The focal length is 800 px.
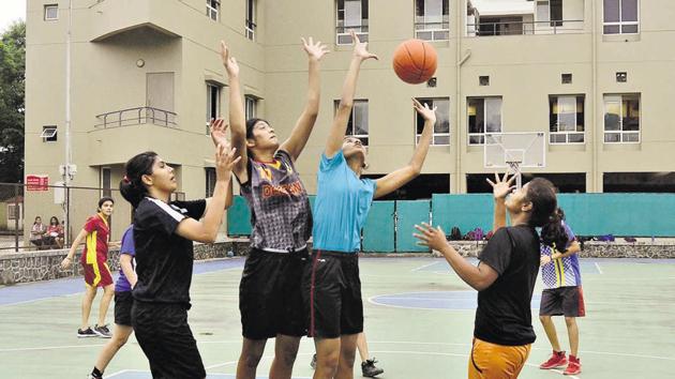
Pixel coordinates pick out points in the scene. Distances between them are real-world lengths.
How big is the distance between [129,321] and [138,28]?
72.8 feet

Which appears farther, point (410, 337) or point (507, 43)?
point (507, 43)

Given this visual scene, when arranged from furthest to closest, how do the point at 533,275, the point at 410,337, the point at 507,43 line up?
the point at 507,43
the point at 410,337
the point at 533,275

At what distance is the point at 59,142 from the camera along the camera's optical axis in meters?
29.3

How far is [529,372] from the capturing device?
856 cm

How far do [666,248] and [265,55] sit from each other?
18.1 meters

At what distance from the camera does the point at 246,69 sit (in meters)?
33.1

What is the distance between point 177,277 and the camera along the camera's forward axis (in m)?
4.88

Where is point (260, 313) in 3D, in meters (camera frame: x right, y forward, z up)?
(-0.51, 5.31, -0.82)

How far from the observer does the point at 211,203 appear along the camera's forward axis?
187 inches

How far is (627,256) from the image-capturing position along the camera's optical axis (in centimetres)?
2975

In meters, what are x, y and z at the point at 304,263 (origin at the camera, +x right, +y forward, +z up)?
(-0.22, 5.42, -0.50)

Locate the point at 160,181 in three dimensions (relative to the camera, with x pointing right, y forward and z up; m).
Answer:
(-1.12, 5.07, 0.05)

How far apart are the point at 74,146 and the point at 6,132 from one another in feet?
70.3

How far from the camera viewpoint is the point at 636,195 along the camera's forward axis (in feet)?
95.5

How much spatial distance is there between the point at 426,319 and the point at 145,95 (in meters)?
18.6

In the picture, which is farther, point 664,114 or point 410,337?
point 664,114

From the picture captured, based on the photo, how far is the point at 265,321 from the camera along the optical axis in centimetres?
532

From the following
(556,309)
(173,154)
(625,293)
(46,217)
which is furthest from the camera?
(173,154)

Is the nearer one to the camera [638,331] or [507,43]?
[638,331]

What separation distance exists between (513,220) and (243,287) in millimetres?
1826

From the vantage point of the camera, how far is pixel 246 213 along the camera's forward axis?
31.8 m

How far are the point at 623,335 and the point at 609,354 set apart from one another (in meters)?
1.68
